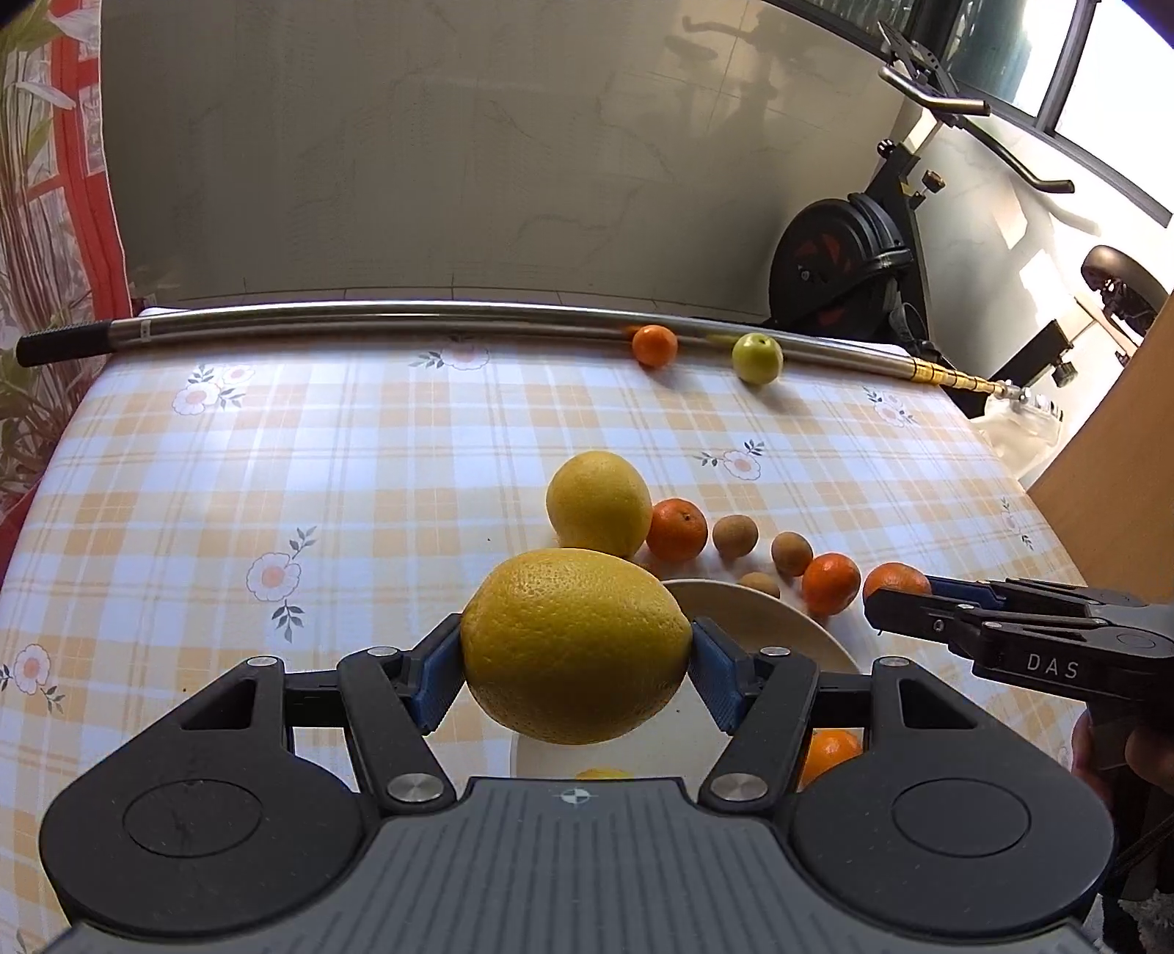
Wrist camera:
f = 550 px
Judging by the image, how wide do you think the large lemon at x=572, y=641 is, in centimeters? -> It's about 5.6 cm across.
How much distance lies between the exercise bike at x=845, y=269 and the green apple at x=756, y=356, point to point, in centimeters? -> roughly 95.6 cm
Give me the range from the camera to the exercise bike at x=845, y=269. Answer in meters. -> About 1.146 m.
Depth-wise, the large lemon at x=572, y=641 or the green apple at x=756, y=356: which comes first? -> That's the large lemon.
